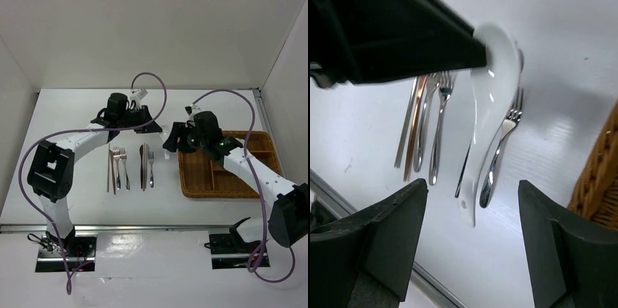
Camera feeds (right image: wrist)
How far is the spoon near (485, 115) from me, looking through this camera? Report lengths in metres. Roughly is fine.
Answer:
Roughly 0.16 metres.
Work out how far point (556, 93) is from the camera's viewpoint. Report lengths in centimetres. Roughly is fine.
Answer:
Roughly 28 centimetres.
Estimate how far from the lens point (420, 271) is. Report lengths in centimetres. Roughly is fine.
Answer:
Roughly 42 centimetres.
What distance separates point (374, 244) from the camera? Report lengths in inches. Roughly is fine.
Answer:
Roughly 3 inches.
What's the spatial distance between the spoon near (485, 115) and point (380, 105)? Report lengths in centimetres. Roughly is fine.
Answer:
Roughly 35 centimetres.
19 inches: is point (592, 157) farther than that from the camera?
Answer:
No.
